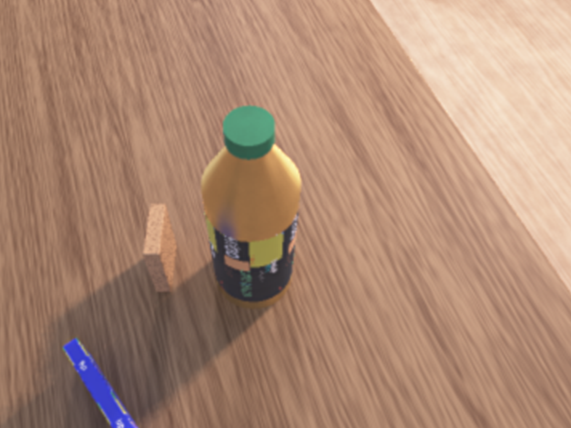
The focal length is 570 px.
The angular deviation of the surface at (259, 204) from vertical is 27°.
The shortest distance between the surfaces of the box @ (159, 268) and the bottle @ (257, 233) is 36 mm.
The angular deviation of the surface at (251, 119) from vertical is 90°.
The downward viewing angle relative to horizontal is 59°.
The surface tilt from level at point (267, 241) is 90°.
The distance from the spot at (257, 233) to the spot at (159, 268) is 112 mm.
